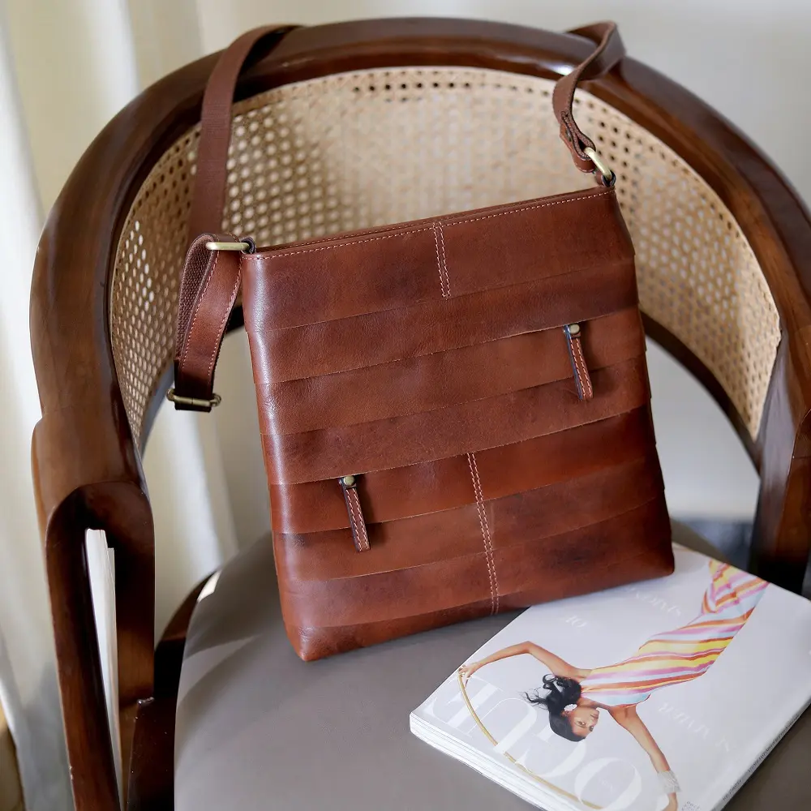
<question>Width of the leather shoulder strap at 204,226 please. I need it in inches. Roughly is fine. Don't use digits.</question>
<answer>one inch</answer>
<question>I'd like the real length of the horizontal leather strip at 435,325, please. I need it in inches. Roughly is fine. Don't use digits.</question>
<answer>ten inches</answer>
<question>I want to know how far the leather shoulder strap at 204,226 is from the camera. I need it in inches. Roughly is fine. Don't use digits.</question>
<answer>thirty-seven inches</answer>
